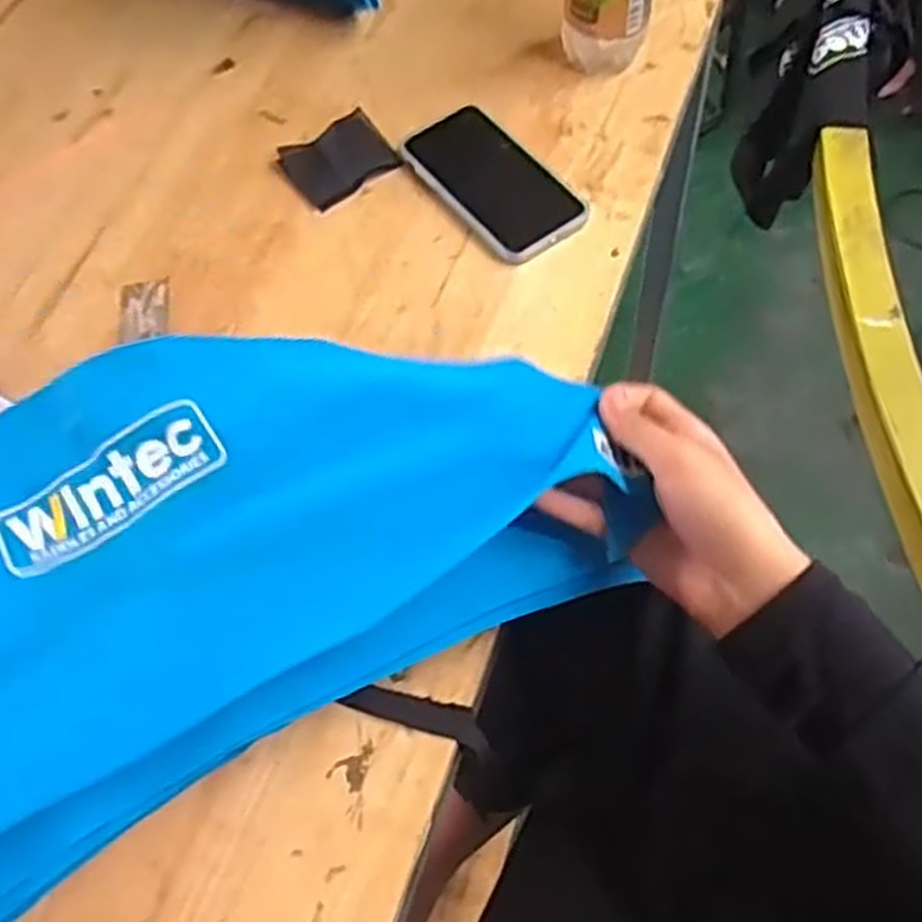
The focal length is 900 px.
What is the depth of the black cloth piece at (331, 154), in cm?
66.8
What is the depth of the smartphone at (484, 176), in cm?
64.4
